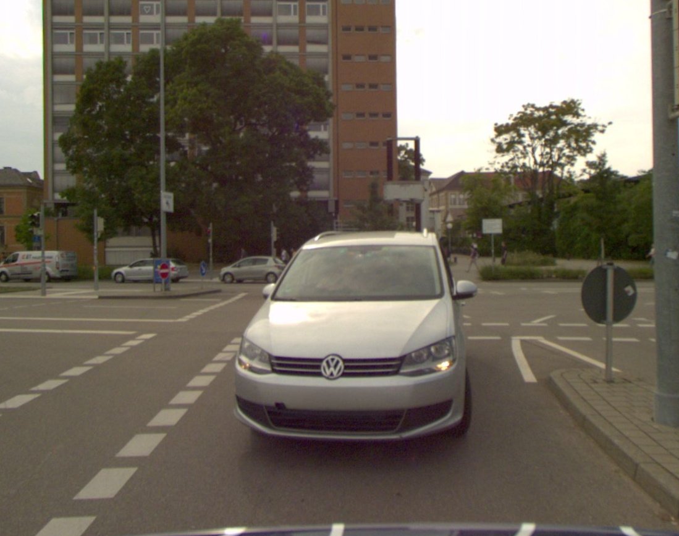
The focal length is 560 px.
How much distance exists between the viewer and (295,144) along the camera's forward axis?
147ft

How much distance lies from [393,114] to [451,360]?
6816 centimetres

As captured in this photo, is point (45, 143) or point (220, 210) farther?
point (45, 143)

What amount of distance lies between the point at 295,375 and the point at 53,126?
7412cm

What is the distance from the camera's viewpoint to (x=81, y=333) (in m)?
11.4

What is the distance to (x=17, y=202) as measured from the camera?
79.3 meters

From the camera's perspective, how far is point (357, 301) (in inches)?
241

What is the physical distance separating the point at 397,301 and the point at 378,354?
1.89 m

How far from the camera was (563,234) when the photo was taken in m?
52.7

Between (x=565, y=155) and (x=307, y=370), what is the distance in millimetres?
62203

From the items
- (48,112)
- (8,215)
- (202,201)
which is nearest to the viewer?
(202,201)

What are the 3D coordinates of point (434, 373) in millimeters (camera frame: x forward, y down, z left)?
(4219, 783, -704)

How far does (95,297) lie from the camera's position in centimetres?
2099

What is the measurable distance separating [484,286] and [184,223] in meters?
23.2

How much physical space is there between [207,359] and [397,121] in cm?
6446

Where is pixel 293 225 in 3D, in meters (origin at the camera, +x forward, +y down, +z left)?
(43.25, -3.36, 3.53)

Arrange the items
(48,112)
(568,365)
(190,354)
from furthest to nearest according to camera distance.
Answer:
(48,112) → (190,354) → (568,365)

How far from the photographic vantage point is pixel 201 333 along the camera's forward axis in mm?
11129

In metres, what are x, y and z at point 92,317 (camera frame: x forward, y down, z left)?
(14.26, 1.24, 6.23)

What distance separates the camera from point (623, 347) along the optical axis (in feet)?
29.4

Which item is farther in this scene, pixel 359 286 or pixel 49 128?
pixel 49 128

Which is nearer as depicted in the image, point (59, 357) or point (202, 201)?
point (59, 357)

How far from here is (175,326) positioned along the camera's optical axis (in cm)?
1225
